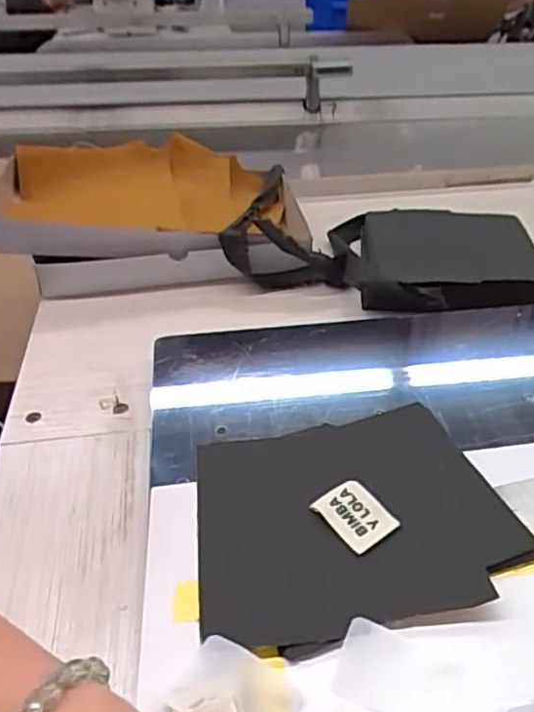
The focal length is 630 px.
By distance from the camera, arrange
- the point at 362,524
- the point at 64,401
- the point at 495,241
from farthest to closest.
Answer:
the point at 495,241
the point at 64,401
the point at 362,524

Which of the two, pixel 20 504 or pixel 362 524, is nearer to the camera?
pixel 362 524

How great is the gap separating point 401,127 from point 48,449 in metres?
0.960

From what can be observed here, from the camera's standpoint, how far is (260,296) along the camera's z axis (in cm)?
63.8

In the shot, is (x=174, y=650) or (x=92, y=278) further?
(x=92, y=278)

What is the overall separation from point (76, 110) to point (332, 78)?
0.452 metres

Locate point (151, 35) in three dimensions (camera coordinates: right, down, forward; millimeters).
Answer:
(-271, -756, 1525)

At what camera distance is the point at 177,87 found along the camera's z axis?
42.53 inches

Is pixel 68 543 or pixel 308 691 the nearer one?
pixel 308 691

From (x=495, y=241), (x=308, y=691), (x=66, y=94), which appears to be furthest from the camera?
(x=66, y=94)

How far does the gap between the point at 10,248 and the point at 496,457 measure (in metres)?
0.473

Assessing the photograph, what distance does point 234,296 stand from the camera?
0.631m

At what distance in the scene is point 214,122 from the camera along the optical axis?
1.149m

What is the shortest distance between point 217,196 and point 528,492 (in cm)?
47.8

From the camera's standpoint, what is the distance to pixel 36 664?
269mm

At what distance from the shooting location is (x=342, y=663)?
32.0cm

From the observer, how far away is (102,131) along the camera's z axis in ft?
3.497

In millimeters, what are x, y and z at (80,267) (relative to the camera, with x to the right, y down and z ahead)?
(-178, -84, 611)

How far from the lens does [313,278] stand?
2.123 feet

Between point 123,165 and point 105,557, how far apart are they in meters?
0.439

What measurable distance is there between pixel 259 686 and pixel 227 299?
0.390 meters

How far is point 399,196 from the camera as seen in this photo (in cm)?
82.8

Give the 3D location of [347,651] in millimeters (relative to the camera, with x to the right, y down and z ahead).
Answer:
(43, 156, 324)
